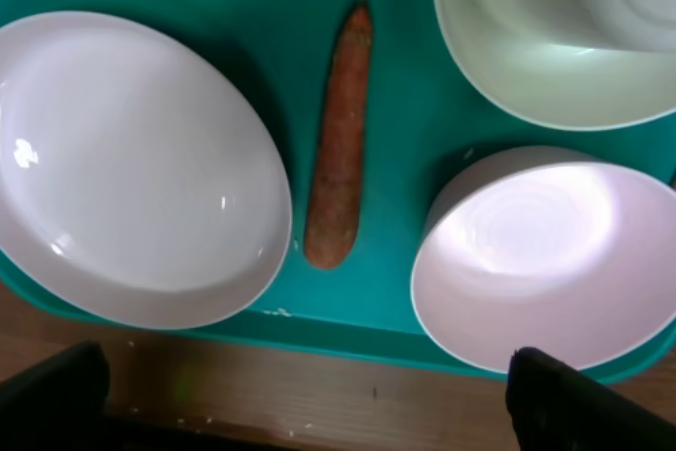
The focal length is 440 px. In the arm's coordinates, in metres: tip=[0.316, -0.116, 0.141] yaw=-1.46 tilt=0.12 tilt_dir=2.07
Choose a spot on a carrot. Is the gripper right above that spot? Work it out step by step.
Carrot: pixel (336, 192)
Spot straight below the gripper: (337, 151)
Gap right in the picture ≈ 0.001 m
Gap up in the picture ≈ -0.020 m
Picture right, in the arm's axes = (cos(yaw), sin(yaw)) = (cos(-1.46), sin(-1.46)) = (0.111, -0.994)
Picture up, in the arm's axes = (-sin(yaw), cos(yaw)) = (0.994, 0.111)
Move = gap right * picture right + gap up * picture up = 0.001 * (0.111, -0.994) + (-0.020) * (0.994, 0.111) = (-0.020, -0.003) m
Target = tip + move = (0.316, -0.116) + (-0.020, -0.003) = (0.296, -0.119) m
Distance to move = sqrt((-0.020)^2 + (-0.003)^2) = 0.02022 m
Lined up (within 0.02 m)? 0.02022 >= 0.02, so no
